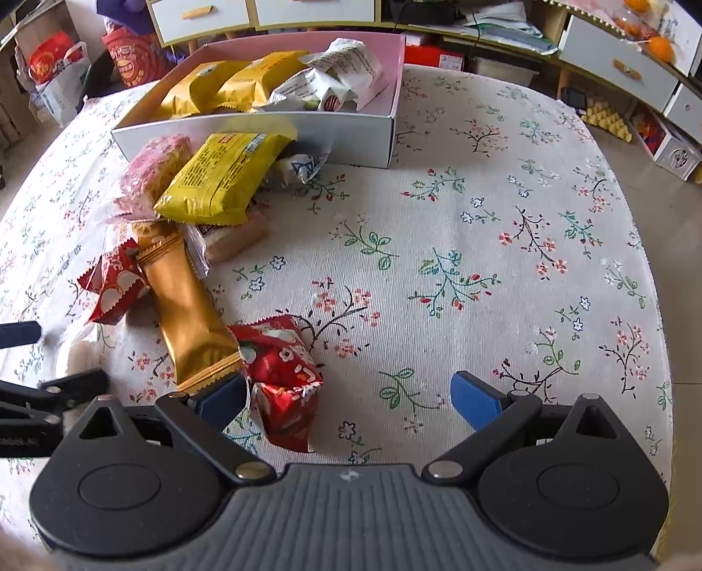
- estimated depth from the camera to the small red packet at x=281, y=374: 134 millimeters.
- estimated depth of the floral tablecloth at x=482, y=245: 195 millimeters.
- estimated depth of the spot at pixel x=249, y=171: 175 millimeters.
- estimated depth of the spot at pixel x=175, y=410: 76 millimeters.
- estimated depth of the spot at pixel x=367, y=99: 260 millimeters.
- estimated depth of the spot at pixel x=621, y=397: 145 millimeters.
